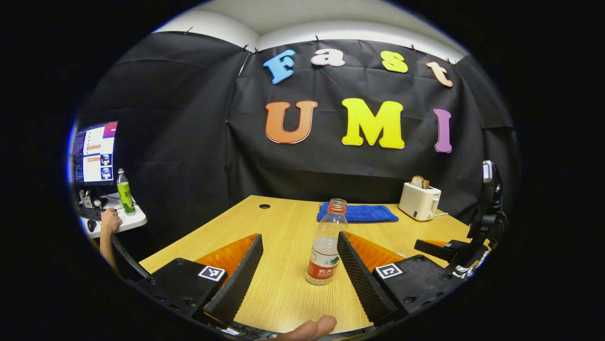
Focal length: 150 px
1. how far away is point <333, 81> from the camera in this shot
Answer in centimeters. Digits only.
68.6
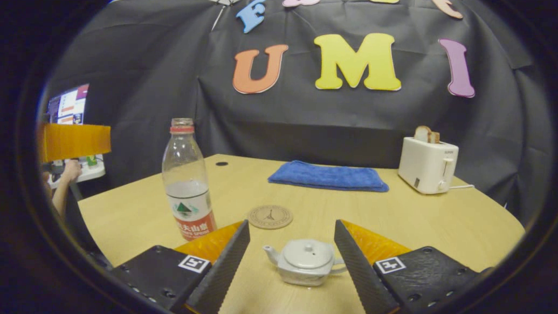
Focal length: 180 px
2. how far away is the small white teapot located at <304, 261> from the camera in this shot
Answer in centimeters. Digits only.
14.3
